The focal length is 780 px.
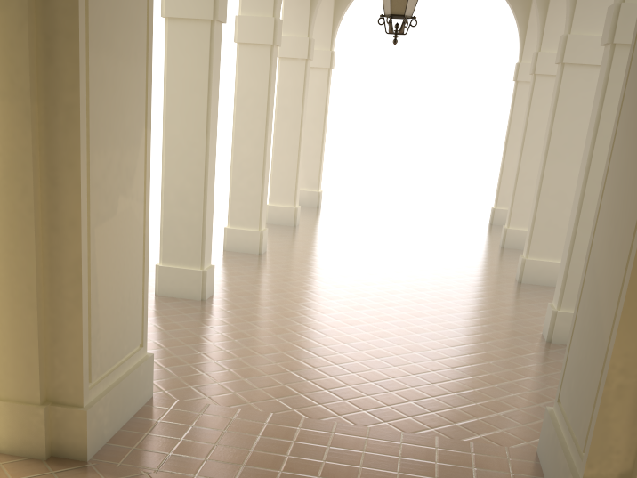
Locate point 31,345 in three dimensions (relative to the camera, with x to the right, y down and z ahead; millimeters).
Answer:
(-2084, 756, 5512)

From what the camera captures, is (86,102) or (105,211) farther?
(105,211)

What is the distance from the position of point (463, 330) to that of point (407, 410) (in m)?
3.31

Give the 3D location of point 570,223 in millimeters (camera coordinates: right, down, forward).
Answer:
(3178, -160, 10301)

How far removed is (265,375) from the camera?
7.99 m

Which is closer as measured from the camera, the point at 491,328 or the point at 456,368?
the point at 456,368

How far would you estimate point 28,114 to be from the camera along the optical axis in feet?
17.2

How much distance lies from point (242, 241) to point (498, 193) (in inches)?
365

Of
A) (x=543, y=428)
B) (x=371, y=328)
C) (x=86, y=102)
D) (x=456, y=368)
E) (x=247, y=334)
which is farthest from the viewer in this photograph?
(x=371, y=328)

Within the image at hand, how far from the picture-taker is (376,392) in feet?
25.5

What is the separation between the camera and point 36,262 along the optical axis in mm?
5414

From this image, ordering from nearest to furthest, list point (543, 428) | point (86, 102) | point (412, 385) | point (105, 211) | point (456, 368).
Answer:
1. point (86, 102)
2. point (105, 211)
3. point (543, 428)
4. point (412, 385)
5. point (456, 368)

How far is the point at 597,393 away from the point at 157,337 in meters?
5.25

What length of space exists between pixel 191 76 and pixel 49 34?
5230mm

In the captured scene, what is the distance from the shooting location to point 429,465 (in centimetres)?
618

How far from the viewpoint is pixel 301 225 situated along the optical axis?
60.8ft

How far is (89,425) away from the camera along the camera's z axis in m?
5.65

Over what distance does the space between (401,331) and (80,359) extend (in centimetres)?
539

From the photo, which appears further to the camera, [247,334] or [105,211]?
[247,334]

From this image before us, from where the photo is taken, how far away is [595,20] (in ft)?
43.7

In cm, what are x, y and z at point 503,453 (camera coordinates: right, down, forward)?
(160, 182, 657)

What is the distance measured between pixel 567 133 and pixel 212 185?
6.21m

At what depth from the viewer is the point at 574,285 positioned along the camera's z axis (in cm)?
1015
